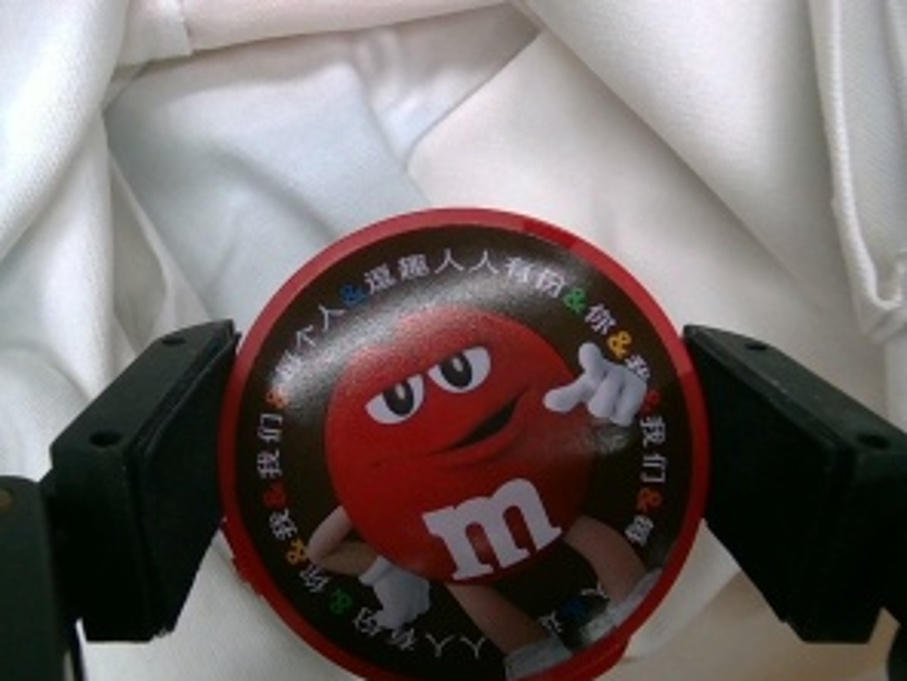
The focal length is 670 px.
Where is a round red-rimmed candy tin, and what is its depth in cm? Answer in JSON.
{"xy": [464, 430], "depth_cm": 7.8}
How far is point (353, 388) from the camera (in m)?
0.079
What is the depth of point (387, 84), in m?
0.192
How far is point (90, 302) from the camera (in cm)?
15.3
